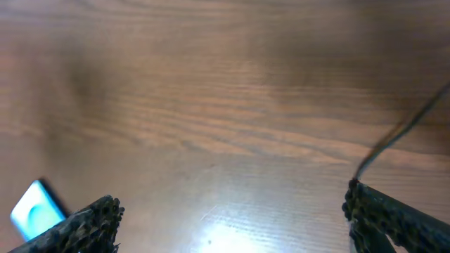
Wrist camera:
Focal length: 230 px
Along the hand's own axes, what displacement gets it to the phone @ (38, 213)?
left 11.2 in, down 7.7 in and forward 7.3 in
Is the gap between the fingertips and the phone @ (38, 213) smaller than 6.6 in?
nope
